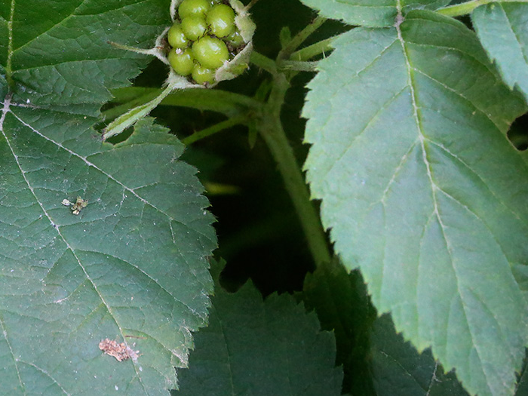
the hairy stem at (291, 172) width estimate	3 millimeters.
point-to-point distance the hairy stem at (291, 172)–the serrated green leaf at (434, 195)	41 millimeters.
the hairy stem at (291, 172) distance from viewpoint	183 millimeters.
